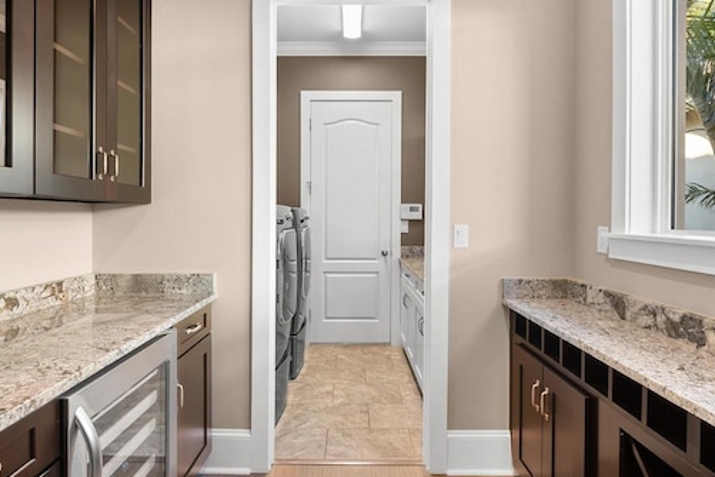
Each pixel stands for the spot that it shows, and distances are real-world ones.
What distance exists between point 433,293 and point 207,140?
1.28 meters

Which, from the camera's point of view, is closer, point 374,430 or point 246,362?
point 246,362

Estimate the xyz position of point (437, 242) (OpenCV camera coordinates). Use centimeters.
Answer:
(38, 2, 246)

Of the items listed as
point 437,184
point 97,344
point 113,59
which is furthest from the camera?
point 437,184

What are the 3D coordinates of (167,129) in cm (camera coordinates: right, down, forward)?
(-89, -51, 243)

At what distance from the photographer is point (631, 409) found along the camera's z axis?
4.69 feet

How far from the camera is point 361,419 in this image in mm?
3173

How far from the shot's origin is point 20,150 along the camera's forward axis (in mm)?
1408

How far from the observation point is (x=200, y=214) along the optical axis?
2.46m

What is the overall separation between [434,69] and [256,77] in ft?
2.73

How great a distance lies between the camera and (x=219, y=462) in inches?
98.4

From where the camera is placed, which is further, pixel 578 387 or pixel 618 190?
pixel 618 190

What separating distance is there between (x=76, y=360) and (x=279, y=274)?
1.89m

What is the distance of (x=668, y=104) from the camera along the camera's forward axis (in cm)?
197

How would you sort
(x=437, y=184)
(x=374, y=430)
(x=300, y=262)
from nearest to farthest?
(x=437, y=184), (x=374, y=430), (x=300, y=262)

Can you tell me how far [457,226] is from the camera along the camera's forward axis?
2.47 m

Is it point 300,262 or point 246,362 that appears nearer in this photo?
point 246,362

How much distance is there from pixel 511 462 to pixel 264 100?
80.8 inches

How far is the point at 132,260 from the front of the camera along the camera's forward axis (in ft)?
8.13

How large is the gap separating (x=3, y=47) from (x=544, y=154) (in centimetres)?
212

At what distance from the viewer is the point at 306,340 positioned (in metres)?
4.67

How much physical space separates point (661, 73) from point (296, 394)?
2839 mm

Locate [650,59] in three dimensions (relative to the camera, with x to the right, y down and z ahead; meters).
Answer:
(1.13, -0.69, 1.99)
